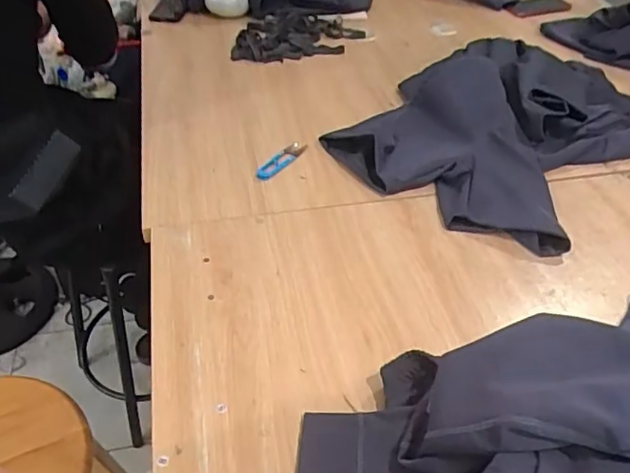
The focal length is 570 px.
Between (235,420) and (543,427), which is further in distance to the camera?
(235,420)

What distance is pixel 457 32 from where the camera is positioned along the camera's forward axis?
1.26 metres

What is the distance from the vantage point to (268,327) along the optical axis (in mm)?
673

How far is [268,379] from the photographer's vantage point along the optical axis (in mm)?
615

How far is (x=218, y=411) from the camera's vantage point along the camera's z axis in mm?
581

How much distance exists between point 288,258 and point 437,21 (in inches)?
32.52

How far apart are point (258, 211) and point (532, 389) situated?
0.46m

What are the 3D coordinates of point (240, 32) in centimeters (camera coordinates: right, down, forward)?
(-15.9, -43.6, 120.8)

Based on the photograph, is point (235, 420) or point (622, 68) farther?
point (622, 68)

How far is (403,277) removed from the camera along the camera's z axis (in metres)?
0.73

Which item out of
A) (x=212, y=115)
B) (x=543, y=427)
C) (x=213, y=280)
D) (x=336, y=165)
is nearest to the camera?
(x=543, y=427)

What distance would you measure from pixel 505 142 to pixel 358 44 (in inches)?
18.78

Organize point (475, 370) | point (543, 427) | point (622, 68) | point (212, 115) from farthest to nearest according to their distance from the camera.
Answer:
point (622, 68) → point (212, 115) → point (475, 370) → point (543, 427)

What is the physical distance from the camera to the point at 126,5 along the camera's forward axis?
1.65m

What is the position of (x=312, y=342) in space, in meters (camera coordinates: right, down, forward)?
(-0.003, 0.121, 0.652)

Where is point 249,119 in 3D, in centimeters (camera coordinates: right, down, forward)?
(-11.4, -20.3, 98.7)

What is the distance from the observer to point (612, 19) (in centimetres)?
117.8

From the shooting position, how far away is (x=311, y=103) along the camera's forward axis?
103.9 cm

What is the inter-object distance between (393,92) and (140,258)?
1.804ft

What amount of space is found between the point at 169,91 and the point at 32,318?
0.85 m

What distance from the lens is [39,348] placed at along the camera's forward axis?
1496mm

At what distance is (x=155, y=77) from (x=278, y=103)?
0.28 meters

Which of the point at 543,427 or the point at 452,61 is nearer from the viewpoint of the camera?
the point at 543,427
